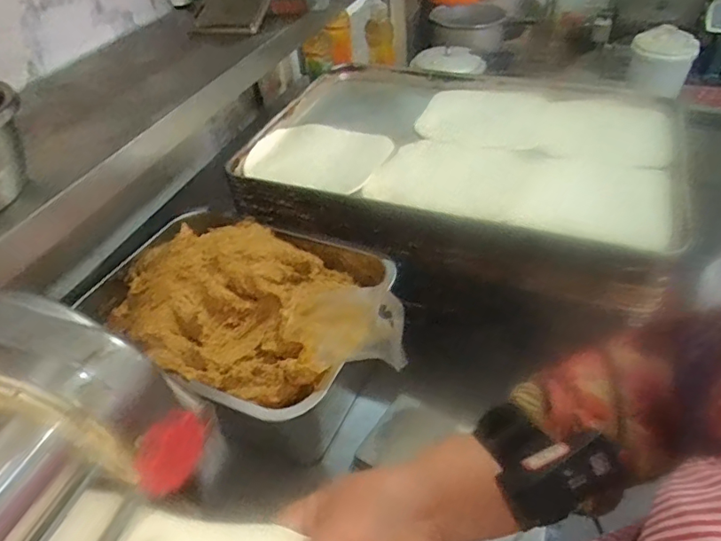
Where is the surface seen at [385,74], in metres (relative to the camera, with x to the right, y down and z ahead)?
(0.046, -0.360, 0.943)

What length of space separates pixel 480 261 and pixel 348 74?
0.50 metres

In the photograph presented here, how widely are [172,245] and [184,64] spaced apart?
406 millimetres

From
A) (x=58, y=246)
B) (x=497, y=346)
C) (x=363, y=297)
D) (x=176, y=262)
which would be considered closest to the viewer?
(x=363, y=297)

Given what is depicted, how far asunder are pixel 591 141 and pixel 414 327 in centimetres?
46.6

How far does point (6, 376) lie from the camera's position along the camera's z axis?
0.951ft

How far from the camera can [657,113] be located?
2.687ft

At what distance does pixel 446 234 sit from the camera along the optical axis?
629mm

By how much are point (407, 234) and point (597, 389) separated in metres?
0.36

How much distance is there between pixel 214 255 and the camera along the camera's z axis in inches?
24.32

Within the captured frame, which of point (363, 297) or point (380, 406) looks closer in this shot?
point (363, 297)

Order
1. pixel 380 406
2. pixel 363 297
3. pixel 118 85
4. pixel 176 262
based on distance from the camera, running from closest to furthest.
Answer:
1. pixel 363 297
2. pixel 176 262
3. pixel 380 406
4. pixel 118 85

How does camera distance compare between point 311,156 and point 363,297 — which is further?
point 311,156

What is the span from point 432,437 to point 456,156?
40.3 cm

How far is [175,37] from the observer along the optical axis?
0.90 meters

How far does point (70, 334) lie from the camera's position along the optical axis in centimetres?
31.0

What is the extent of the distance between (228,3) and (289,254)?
516mm

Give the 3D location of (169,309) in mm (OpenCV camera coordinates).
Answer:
(-209, 42, 578)

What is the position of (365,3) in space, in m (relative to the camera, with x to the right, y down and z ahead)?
(0.013, -0.622, 1.195)

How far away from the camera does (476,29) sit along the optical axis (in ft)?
8.02

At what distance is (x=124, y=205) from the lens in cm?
106.5

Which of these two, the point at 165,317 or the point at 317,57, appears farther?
the point at 317,57

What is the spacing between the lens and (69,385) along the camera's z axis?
287 mm
